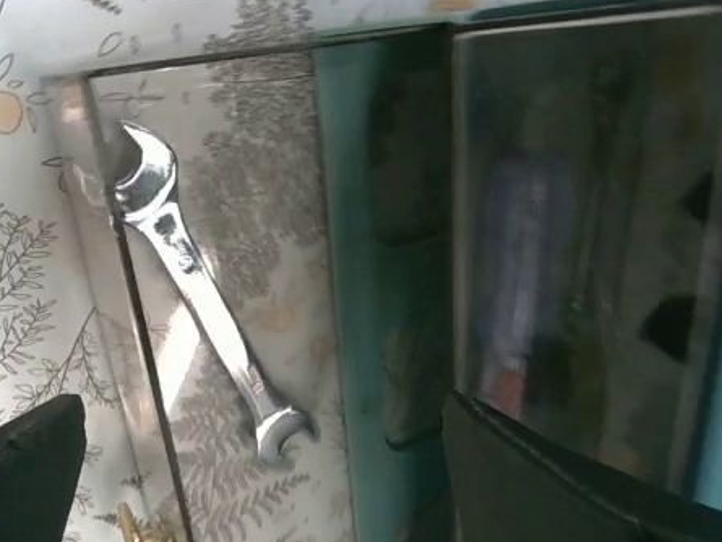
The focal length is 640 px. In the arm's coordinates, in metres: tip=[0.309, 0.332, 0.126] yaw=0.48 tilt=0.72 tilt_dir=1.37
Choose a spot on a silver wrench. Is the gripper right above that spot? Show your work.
Silver wrench: pixel (148, 193)
Going straight down, the gripper lands at: (128, 296)
Offset right in the picture: about 0.010 m
Offset up in the picture: about 0.038 m
Picture right, in the arm's axes = (cos(yaw), sin(yaw)) = (cos(0.48), sin(0.48)) = (0.887, 0.462)
Picture up, in the arm's axes = (-sin(yaw), cos(yaw)) = (-0.462, 0.887)
Move = offset right * picture right + offset up * picture up = 0.010 * (0.887, 0.462) + 0.038 * (-0.462, 0.887) = (-0.009, 0.038) m
Goal = tip + move = (0.309, 0.332) + (-0.009, 0.038) = (0.300, 0.370) m
Distance to move = sqrt((-0.009)^2 + 0.038^2) = 0.039 m
Lined up (within 0.02 m)? 0.039 >= 0.02, so no
